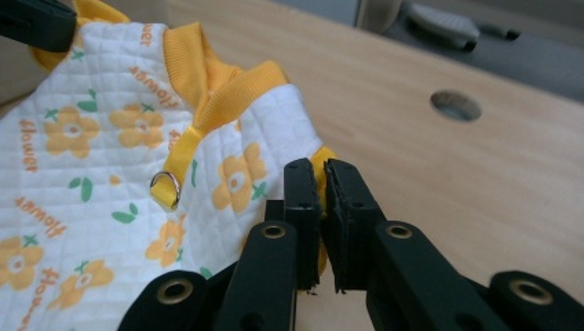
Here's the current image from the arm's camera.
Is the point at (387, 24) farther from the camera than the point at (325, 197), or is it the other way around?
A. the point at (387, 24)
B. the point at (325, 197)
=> A.
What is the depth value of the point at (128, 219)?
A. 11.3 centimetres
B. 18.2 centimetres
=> B.
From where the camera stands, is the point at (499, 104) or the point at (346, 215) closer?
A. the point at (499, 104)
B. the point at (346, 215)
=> B.
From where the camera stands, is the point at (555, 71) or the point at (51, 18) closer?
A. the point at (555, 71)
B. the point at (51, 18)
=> B.
